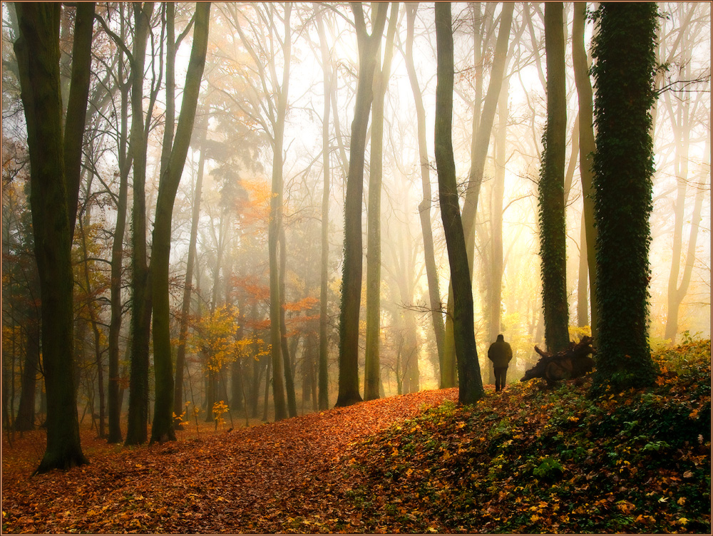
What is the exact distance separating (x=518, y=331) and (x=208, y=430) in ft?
61.8

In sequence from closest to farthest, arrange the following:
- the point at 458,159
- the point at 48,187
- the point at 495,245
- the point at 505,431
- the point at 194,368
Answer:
the point at 505,431 → the point at 48,187 → the point at 495,245 → the point at 458,159 → the point at 194,368

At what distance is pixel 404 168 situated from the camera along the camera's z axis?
32438 mm

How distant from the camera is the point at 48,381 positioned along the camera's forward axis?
7.50 meters

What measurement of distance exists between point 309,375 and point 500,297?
13.8 metres

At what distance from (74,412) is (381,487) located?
569 centimetres

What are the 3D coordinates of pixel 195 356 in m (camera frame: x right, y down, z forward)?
(-12.05, 6.60, 32.47)

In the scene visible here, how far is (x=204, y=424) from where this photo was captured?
79.4 ft

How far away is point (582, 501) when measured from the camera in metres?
4.56

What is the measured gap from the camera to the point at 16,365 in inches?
914

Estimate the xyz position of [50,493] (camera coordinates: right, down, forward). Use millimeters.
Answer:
(-4296, 3165, 6078)

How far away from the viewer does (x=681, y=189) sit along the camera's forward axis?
23672 mm

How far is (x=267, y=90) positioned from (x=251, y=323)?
11755 mm

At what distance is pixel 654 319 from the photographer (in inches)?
1131

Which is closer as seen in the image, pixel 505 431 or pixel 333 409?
pixel 505 431

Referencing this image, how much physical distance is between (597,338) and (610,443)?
2.10 metres

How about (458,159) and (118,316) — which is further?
(458,159)

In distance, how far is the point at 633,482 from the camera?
4.52m

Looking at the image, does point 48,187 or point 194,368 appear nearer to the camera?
point 48,187

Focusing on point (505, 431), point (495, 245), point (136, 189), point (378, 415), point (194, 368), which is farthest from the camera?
point (194, 368)

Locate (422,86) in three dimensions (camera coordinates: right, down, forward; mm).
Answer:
(3351, -9220, 22016)

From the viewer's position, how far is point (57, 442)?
7.56 m

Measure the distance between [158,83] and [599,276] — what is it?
12.1m
